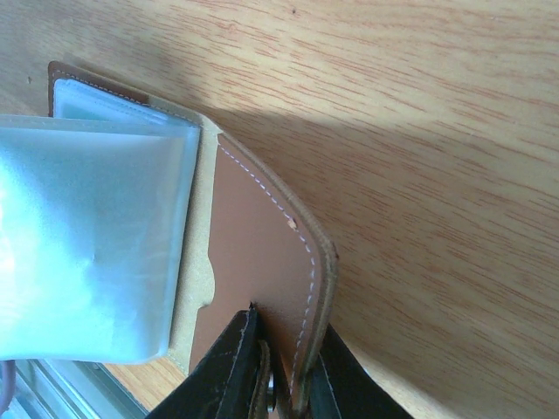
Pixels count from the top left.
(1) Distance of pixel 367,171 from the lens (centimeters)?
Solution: 8.7 cm
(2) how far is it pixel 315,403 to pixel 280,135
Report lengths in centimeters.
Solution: 6.8 cm
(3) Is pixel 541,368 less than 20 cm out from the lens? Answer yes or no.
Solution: yes
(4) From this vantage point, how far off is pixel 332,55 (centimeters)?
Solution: 8.6 cm
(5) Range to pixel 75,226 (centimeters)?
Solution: 9.6 cm
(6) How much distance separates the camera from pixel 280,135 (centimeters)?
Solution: 9.8 cm
